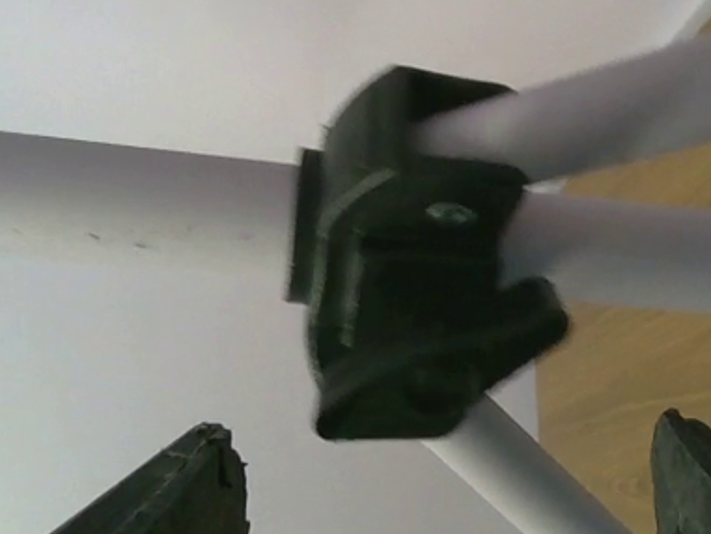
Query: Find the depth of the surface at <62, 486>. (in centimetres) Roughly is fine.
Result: 72 cm
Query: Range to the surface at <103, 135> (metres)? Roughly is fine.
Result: 0.75 m
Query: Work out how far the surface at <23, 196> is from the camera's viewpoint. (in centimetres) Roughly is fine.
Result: 11 cm
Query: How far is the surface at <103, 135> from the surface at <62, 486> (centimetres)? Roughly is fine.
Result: 33 cm
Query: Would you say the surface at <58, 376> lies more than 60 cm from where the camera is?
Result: Yes
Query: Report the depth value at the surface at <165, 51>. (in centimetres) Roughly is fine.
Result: 61 cm
